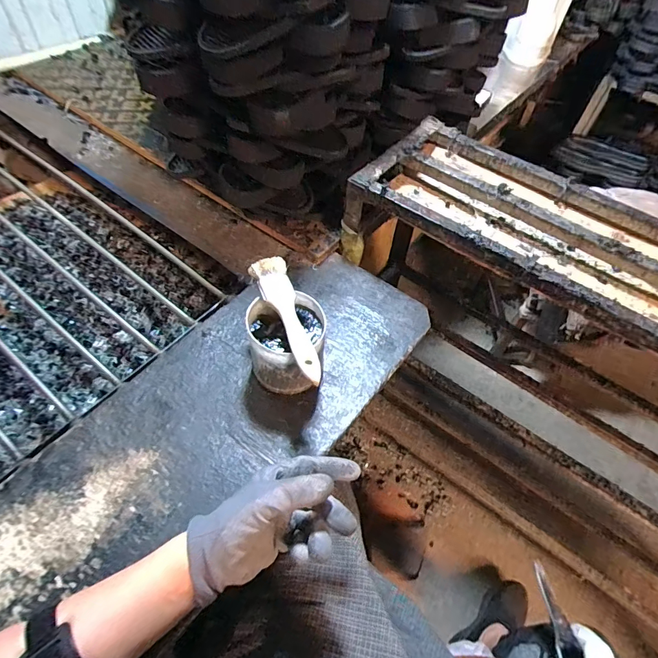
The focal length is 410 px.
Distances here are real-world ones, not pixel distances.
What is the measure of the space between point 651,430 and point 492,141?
1.500 metres

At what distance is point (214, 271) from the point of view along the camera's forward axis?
78.3cm

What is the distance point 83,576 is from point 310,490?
233 mm

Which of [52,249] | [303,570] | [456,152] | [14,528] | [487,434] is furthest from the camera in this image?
[487,434]

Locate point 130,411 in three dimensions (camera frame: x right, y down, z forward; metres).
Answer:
(-0.231, 0.096, 0.476)

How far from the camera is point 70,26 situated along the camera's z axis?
993 millimetres

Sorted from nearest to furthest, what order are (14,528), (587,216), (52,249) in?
(14,528)
(587,216)
(52,249)

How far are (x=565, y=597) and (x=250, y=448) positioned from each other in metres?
1.027

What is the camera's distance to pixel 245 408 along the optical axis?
0.485 meters

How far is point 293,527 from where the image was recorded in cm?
39.0

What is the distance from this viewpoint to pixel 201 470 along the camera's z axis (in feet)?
1.448

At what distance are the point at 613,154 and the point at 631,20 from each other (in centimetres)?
40.8

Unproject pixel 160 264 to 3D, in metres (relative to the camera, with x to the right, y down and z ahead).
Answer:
(-0.312, -0.119, 0.756)

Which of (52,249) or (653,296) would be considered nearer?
(653,296)

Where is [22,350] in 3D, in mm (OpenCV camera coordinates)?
(-470, 32, 626)

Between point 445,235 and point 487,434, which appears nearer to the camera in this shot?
point 445,235

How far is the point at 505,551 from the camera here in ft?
3.503

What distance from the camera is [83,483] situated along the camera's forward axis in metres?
0.429

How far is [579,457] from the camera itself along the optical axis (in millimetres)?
1256

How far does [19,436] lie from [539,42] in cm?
148.4

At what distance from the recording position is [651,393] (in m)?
1.410

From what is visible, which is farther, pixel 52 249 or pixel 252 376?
pixel 52 249

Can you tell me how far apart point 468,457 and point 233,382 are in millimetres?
959
